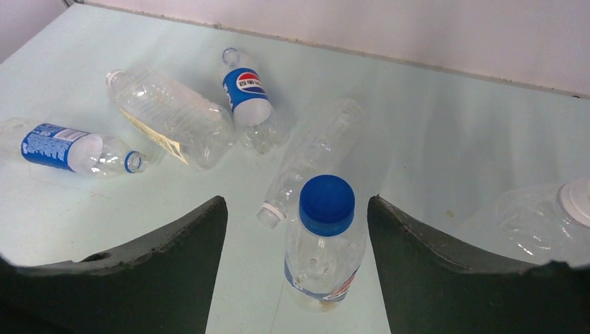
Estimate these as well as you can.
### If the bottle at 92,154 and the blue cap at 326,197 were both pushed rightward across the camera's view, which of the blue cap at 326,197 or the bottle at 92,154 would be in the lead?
The blue cap.

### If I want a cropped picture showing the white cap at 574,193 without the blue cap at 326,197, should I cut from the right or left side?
Left.

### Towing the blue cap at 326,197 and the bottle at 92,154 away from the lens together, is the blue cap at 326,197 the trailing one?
Yes.

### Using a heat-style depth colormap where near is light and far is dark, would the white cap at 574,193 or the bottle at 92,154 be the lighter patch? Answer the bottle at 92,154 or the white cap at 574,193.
The white cap.

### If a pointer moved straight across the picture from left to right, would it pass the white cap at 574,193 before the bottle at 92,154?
No.

